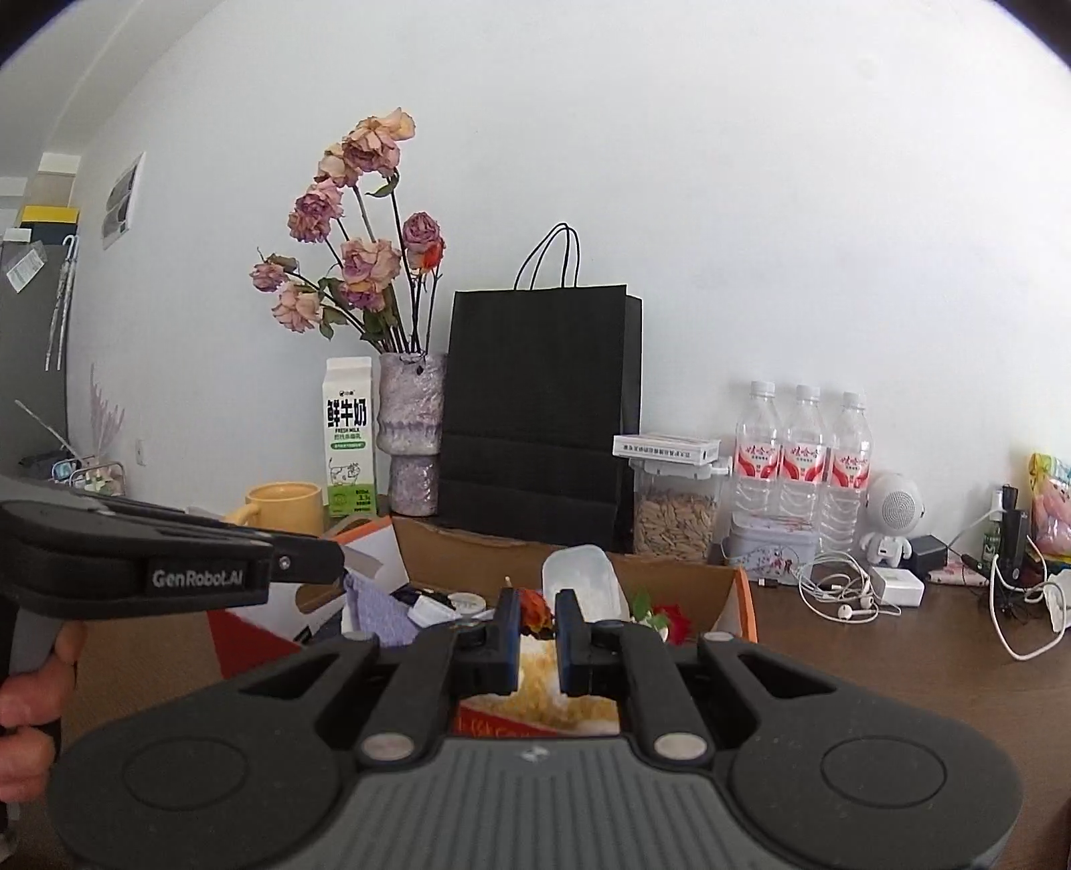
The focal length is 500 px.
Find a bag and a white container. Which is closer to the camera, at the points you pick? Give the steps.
Bag: at (544, 367), depth ≈ 61.2 cm
White container: at (771, 548), depth ≈ 51.4 cm
Depths: 51.4 < 61.2
Closer to the camera: white container
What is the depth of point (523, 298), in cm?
61.5
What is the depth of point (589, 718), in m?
0.217
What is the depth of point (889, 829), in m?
0.033
